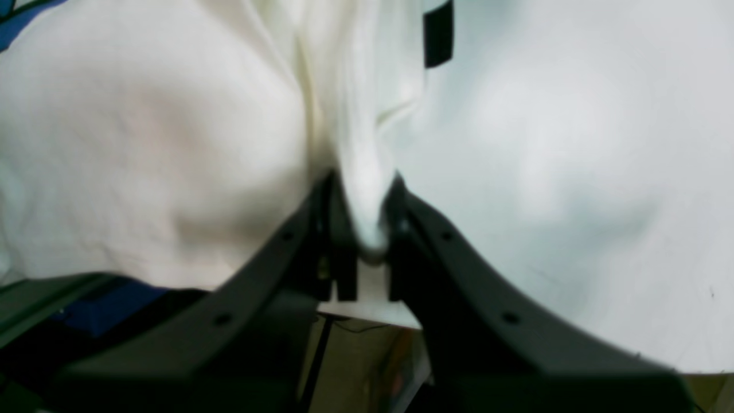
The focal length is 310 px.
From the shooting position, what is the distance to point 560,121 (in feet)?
0.500

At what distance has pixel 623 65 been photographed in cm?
14.8

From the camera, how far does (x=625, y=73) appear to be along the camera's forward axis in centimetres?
14.8

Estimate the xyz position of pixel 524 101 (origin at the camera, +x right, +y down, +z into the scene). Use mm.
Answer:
(76, -51, 153)

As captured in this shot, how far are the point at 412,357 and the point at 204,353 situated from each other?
91.5cm

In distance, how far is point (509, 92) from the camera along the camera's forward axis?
0.500ft

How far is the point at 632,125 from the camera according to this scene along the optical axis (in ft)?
0.497

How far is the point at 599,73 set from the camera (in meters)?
0.149

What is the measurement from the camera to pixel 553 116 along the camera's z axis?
15.2cm

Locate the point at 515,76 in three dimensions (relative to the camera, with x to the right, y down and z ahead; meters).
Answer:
(0.071, -0.063, 0.151)

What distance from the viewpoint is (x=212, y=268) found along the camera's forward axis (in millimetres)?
148

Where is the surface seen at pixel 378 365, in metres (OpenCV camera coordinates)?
(0.036, 0.534, 1.061)

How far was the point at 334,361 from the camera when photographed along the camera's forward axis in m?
1.067
